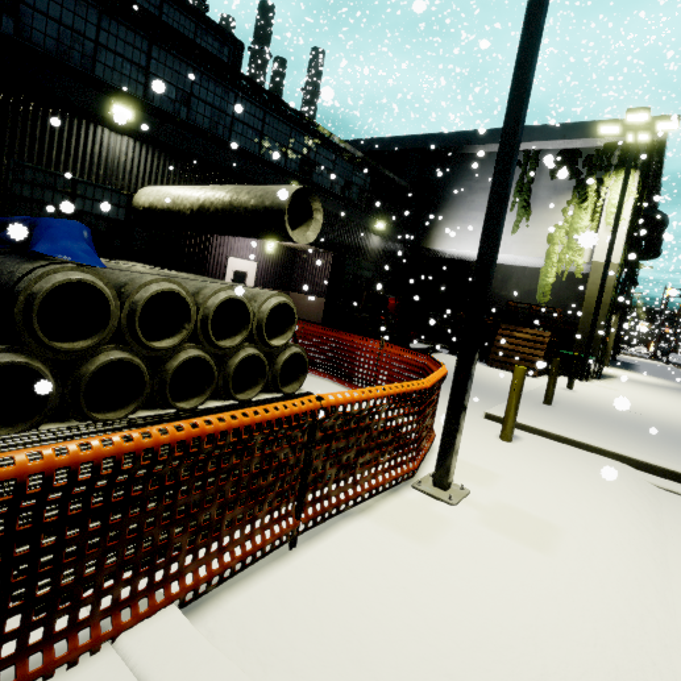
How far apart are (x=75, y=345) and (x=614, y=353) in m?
38.7

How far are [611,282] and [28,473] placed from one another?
20.2 meters

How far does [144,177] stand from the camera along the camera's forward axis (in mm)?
10529

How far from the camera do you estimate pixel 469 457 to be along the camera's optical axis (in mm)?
6284

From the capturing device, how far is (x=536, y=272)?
76.0 ft

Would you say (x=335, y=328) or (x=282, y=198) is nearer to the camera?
(x=282, y=198)

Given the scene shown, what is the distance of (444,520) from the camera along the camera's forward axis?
4320 mm

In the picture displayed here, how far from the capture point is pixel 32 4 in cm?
813

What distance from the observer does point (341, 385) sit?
9.46 meters

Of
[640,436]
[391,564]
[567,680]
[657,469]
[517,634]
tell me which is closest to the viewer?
[567,680]

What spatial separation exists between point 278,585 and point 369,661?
79 centimetres

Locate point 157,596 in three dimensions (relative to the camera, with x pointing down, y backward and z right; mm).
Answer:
(1471, -2511, -1060)

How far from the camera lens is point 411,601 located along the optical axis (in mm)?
3107

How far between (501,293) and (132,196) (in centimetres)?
2005

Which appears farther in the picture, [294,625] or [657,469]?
[657,469]

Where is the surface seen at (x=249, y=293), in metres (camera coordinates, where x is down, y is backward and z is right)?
(-0.85, -7.34, -1.59)

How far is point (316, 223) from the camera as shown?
8.30m

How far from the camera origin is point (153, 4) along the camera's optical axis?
12603mm

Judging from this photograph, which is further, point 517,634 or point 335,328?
point 335,328

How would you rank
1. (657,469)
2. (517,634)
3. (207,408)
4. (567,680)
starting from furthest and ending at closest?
(657,469) > (207,408) > (517,634) > (567,680)

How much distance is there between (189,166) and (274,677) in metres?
11.9

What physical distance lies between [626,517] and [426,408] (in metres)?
2.75

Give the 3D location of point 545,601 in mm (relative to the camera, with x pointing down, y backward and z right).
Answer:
(2007, -3365, 1589)
